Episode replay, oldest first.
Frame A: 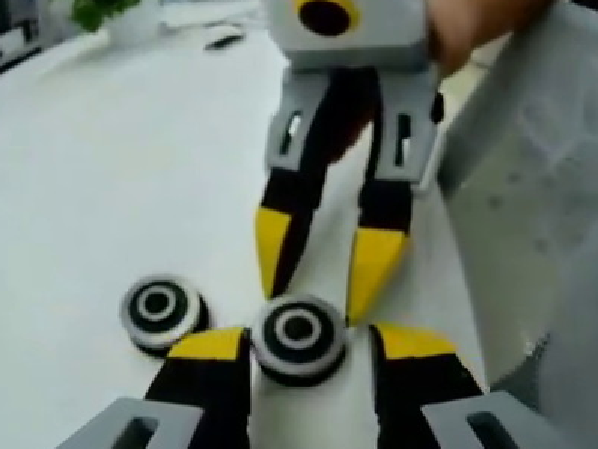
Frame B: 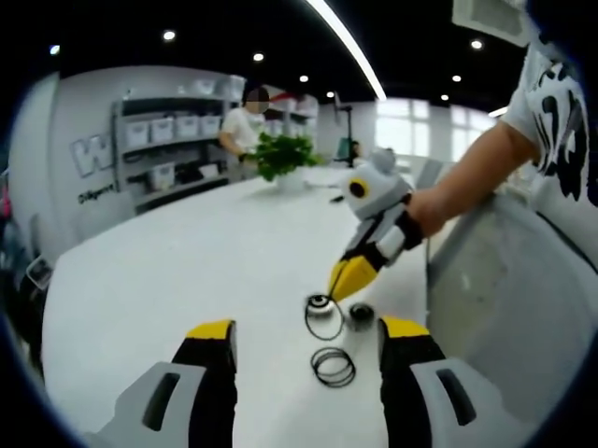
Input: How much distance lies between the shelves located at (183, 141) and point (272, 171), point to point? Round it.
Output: Roughly 161 centimeters in a straight line.
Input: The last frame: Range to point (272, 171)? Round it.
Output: About 88 centimeters.
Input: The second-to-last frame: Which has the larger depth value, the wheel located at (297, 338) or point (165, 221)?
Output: I think point (165, 221).
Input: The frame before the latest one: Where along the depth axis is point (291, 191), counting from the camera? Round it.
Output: It's about 16 centimeters away.
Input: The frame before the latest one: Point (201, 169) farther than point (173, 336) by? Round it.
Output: I'd say 12 centimeters.
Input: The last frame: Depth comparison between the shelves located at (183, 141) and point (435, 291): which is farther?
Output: The more distant is the shelves located at (183, 141).
